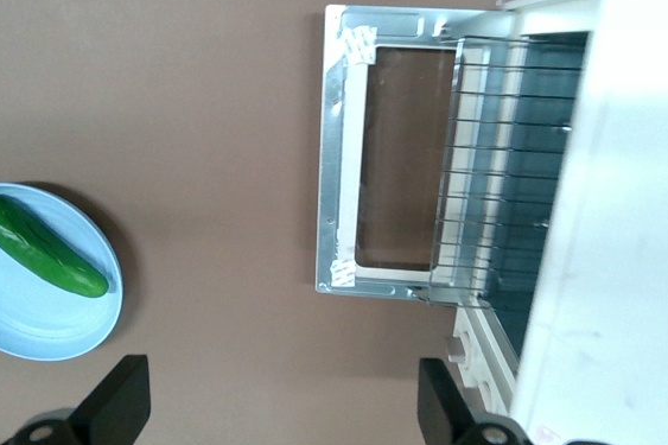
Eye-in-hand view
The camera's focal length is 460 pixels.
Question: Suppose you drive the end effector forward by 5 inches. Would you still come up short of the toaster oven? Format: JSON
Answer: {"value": true}

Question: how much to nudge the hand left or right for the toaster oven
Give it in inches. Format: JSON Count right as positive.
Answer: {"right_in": 7.3}

